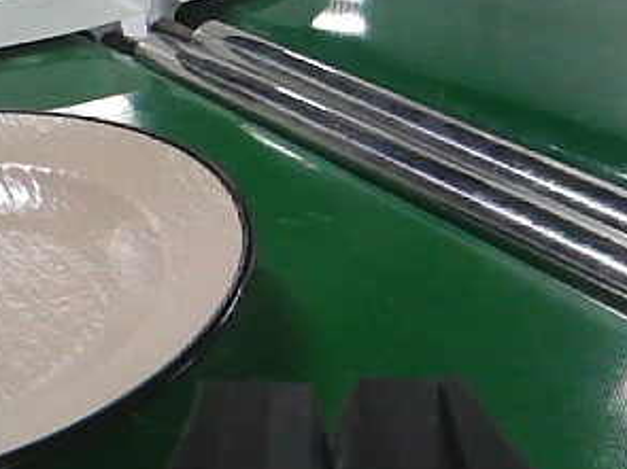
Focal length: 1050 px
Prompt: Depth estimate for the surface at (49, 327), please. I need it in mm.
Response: ~355 millimeters

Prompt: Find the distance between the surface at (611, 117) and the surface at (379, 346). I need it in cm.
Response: ~24.3 centimeters

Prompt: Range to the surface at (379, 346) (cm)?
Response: ~37.6 centimeters

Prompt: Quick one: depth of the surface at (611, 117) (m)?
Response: ~0.552 meters

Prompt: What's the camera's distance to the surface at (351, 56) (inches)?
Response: ~24.6 inches

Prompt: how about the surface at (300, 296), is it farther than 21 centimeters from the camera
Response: Yes

